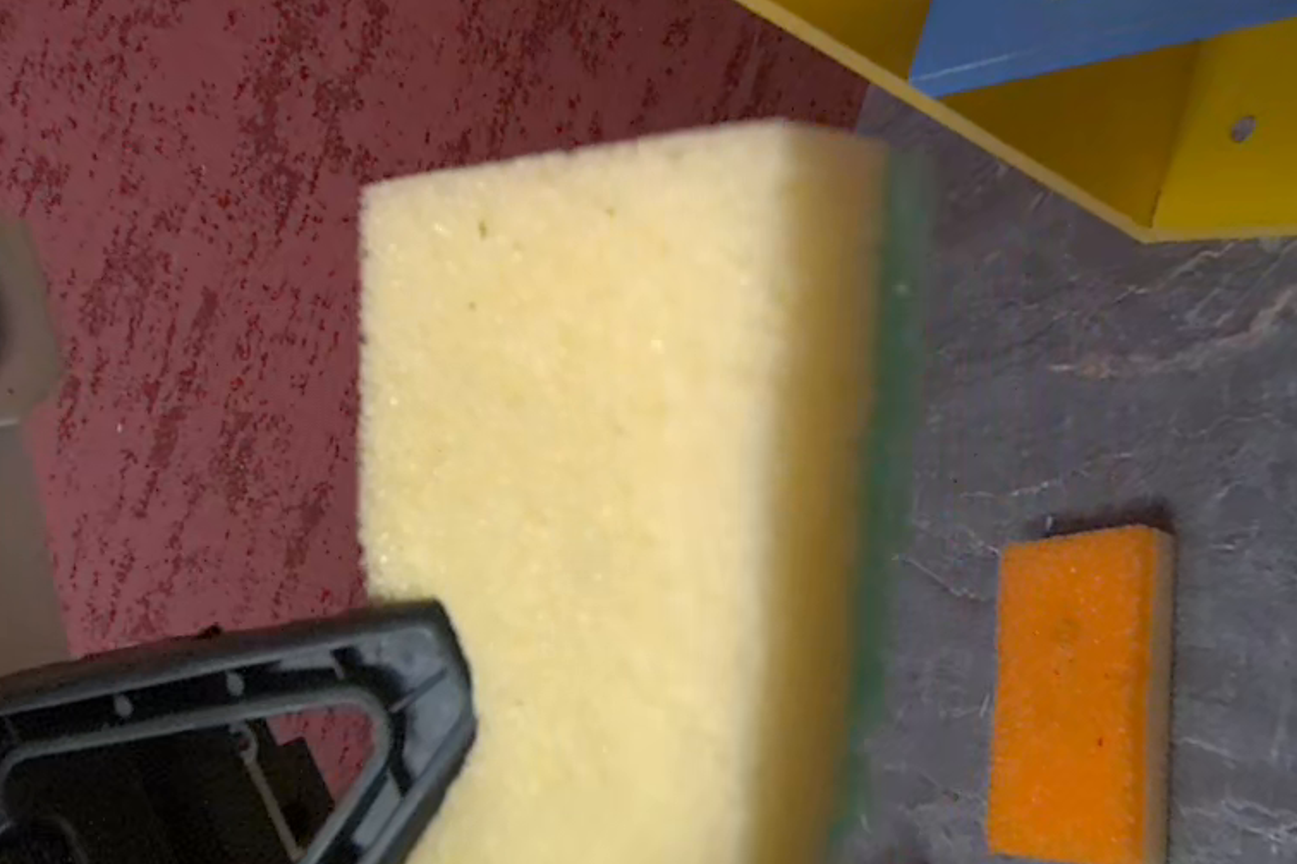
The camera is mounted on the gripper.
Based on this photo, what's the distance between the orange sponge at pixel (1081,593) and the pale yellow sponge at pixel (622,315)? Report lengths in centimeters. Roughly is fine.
37
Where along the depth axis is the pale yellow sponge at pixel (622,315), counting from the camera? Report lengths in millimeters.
105
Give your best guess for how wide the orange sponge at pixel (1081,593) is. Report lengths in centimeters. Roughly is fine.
7
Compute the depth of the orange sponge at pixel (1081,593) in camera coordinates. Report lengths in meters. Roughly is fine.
0.44
